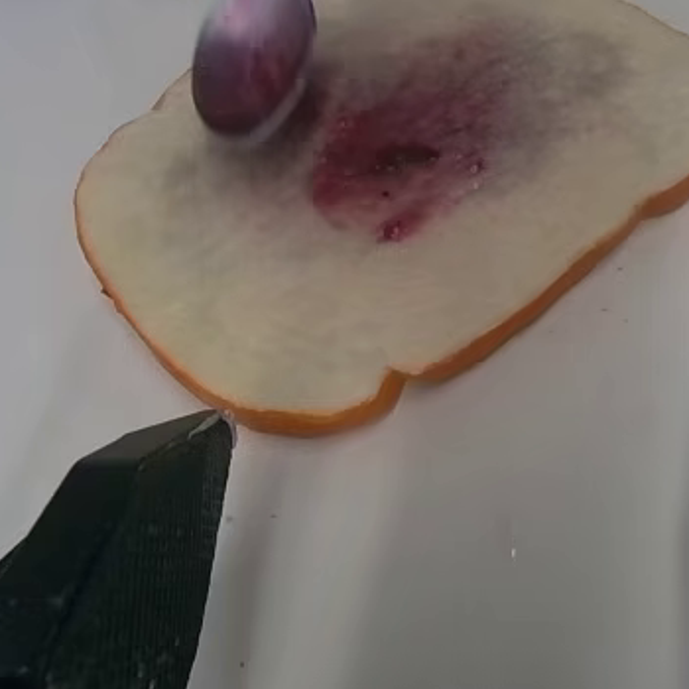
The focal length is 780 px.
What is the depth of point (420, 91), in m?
0.170
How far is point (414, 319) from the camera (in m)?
0.144
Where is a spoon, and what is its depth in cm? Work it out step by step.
Location: (249, 56)
Opposite edges: (212, 8), (315, 24)
Span in the image = √((315 - 212)² + (24 - 8)²) = 104 px
Physical span ≈ 2.3 cm
Depth = focal length · physical span / span in the image = 780 · 2.3 / 104 = 17.2 cm
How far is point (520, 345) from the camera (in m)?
0.148
